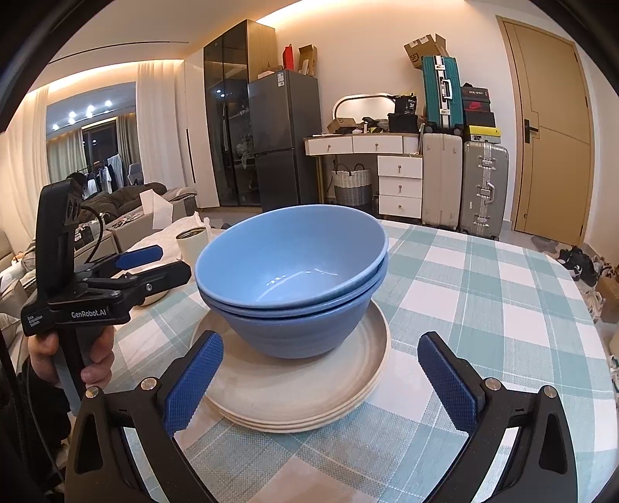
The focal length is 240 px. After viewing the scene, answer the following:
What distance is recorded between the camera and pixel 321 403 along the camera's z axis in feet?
0.633

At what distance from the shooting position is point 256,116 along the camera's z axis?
2206mm

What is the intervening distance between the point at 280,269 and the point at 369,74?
2768 mm

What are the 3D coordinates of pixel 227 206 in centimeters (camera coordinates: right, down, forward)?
(-140.5, -90.3, 329.3)

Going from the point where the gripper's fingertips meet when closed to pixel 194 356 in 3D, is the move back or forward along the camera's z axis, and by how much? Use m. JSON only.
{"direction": "back", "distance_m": 0.048}

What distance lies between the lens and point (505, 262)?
41.9 cm

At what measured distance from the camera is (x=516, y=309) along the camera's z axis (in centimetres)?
28.7

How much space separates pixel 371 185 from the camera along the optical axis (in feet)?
7.338

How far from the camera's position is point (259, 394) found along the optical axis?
0.677 feet

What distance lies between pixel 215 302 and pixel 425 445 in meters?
0.222

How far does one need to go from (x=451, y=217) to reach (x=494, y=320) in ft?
6.032

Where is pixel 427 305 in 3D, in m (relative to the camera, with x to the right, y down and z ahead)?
(0.164, 0.059, 0.335)

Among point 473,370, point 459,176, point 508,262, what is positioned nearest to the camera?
point 473,370

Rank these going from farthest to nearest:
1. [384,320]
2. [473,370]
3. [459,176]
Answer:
[459,176]
[384,320]
[473,370]

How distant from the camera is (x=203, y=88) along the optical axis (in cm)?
241.5

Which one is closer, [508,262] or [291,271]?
[291,271]

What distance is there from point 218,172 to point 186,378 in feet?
11.691

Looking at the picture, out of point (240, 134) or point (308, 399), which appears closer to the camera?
point (308, 399)

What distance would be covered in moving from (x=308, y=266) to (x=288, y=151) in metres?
2.298

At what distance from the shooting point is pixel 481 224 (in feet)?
5.510

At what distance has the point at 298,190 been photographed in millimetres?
2417

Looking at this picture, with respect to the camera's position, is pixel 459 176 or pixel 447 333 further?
pixel 459 176

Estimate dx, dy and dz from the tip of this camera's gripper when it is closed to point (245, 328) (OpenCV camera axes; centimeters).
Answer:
(-5.9, 1.1, 4.2)

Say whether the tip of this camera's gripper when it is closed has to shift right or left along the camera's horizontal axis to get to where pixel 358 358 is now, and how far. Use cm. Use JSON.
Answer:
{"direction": "right", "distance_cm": 4.0}

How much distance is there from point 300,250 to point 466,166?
1.900 metres

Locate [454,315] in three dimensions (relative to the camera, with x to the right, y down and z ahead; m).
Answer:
(0.199, 0.072, 0.307)

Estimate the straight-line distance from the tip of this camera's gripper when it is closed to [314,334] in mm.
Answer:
52
